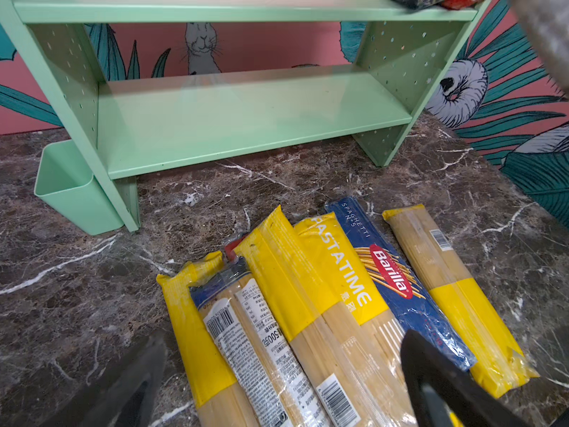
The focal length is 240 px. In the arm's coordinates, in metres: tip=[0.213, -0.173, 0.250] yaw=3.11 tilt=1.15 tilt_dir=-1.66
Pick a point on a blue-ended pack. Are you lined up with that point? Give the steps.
Blue-ended pack: at (417, 313)
Going straight down, the gripper lands at: (253, 388)
Error right in the picture ≈ 0.209 m
Error up in the picture ≈ 0.075 m
Picture right, in the arm's axes = (cos(yaw), sin(yaw)) = (cos(3.11), sin(3.11)) = (-1.000, 0.032)
Picture up, in the arm's axes = (-sin(yaw), cos(yaw)) = (-0.032, -1.000)
Move = error right × picture right + error up × picture up = 0.209 × (-1.000, 0.032) + 0.075 × (-0.032, -1.000) = (-0.211, -0.068) m
Target = tip + move = (0.213, -0.173) + (-0.211, -0.068) = (0.002, -0.241) m
Length of the move = √((-0.211)² + (-0.068)²) = 0.222 m
Lined up (within 0.02 m)? 0.222 ≥ 0.02, so no
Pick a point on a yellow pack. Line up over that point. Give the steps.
Yellow pack: at (324, 241)
Going straight down, the gripper lands at: (253, 388)
Error right in the picture ≈ 0.086 m
Error up in the picture ≈ 0.153 m
Picture right, in the arm's axes = (cos(yaw), sin(yaw)) = (cos(3.11), sin(3.11)) = (-1.000, 0.032)
Picture up, in the arm's axes = (-sin(yaw), cos(yaw)) = (-0.032, -1.000)
Move = error right × picture right + error up × picture up = 0.086 × (-1.000, 0.032) + 0.153 × (-0.032, -1.000) = (-0.091, -0.150) m
Target = tip + move = (0.213, -0.173) + (-0.091, -0.150) = (0.122, -0.323) m
Length of the move = √((-0.091)² + (-0.150)²) = 0.175 m
Lined up to begin with (within 0.02 m)? 0.175 ≥ 0.02, so no
